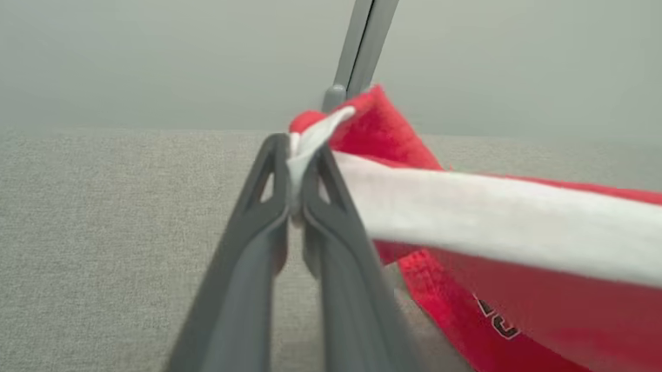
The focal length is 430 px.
Of pixel (52, 350) and pixel (478, 159), the more remote from the camera is pixel (478, 159).
Out of pixel (605, 43) and pixel (45, 354), the one further from the camera is pixel (605, 43).
The straight-line distance between pixel (478, 159) and pixel (45, 354) is 425 millimetres.
Pixel (239, 67) lies at roughly 698 millimetres from the camera.
The distance from pixel (52, 350) to pixel (404, 52) is 692 millimetres.
The depth of pixel (404, 52) is 762 millimetres.
